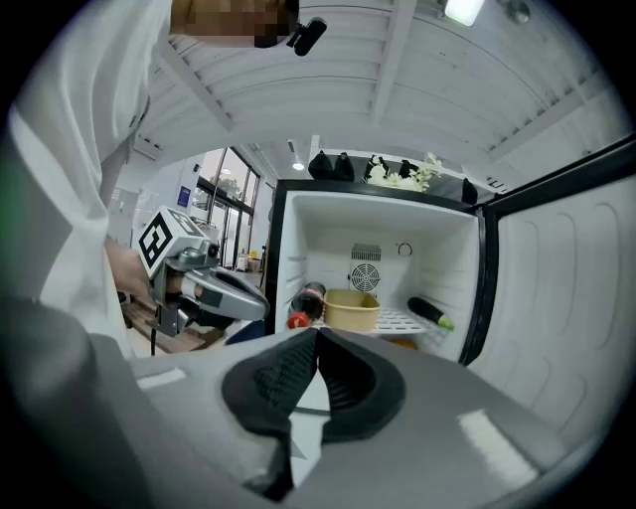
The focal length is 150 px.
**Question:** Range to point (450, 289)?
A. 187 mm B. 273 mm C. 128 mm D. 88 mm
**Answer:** B.

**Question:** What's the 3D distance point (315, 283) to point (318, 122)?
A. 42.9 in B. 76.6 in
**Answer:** B.

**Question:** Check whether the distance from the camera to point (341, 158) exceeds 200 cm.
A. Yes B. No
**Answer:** B.

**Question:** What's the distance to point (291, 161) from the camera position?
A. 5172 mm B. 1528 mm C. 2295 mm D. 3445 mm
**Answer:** A.

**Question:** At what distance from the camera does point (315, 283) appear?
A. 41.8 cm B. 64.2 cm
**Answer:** A.

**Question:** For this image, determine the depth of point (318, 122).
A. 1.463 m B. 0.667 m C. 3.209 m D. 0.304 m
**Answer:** A.

